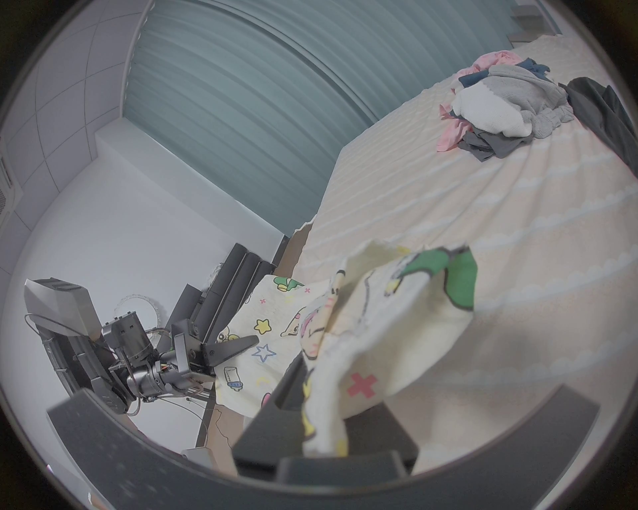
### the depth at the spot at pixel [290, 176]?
Around 62.8 inches

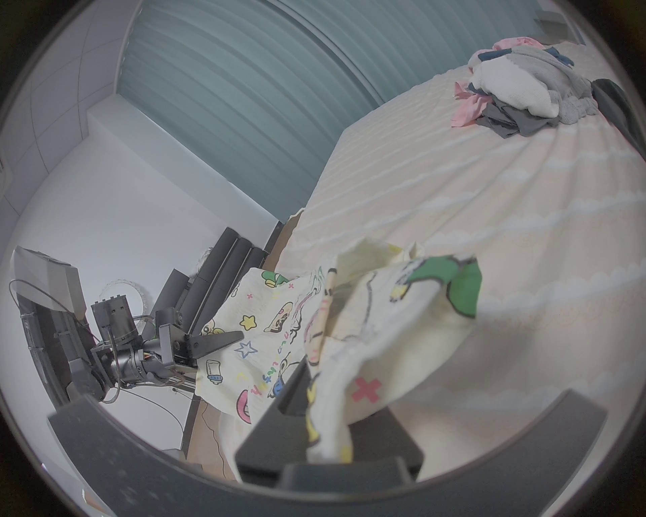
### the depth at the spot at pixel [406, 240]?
Around 8.2 inches

